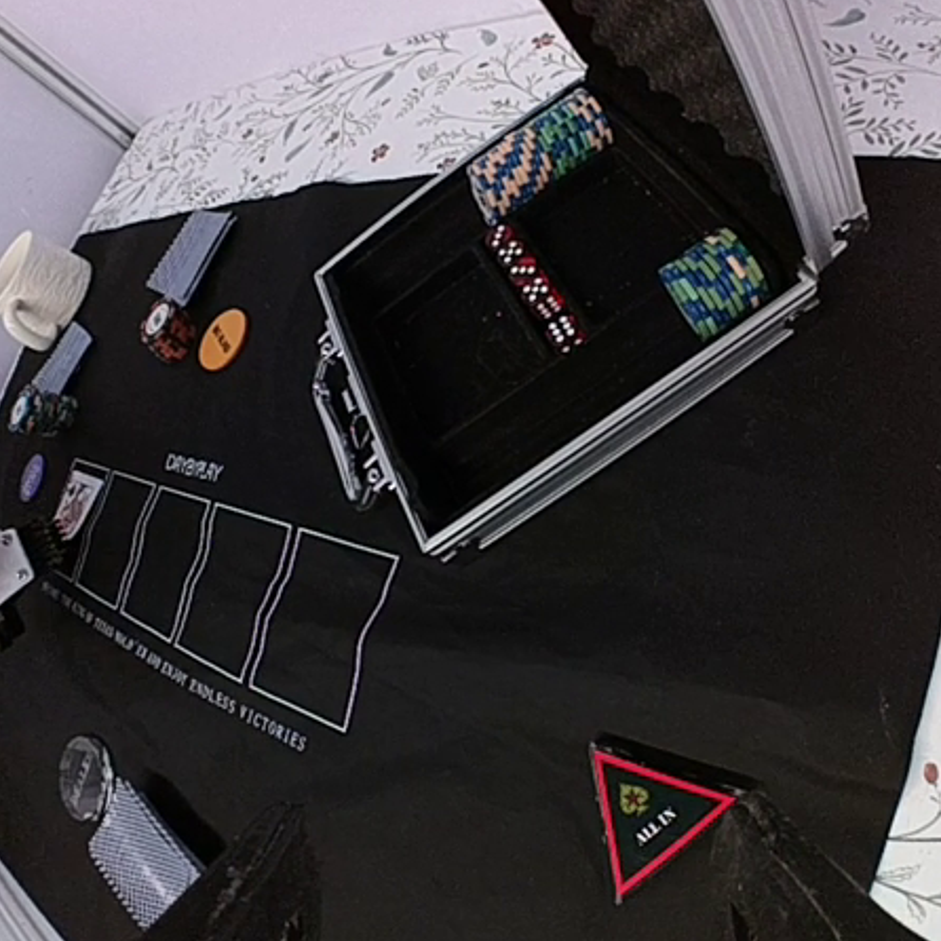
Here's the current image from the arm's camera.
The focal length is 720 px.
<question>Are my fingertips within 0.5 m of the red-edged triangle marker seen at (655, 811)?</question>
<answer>Yes.</answer>
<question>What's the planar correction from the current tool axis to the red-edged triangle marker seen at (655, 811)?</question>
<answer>0.056 m right / 0.139 m down.</answer>
